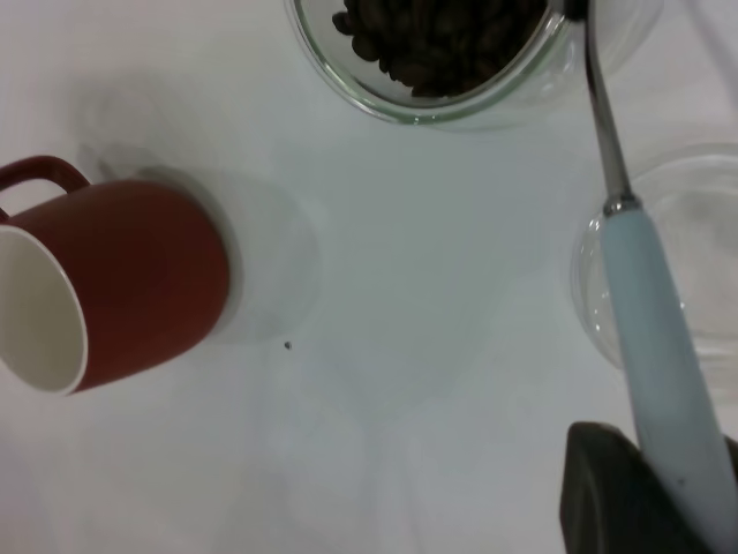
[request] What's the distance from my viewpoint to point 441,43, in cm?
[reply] 20.9
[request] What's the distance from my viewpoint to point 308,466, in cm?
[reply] 37.4
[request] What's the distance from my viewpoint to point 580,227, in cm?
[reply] 26.1
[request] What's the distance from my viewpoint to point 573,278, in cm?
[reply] 26.8
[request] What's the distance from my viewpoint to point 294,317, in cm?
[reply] 34.6
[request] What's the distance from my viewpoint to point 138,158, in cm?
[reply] 36.8
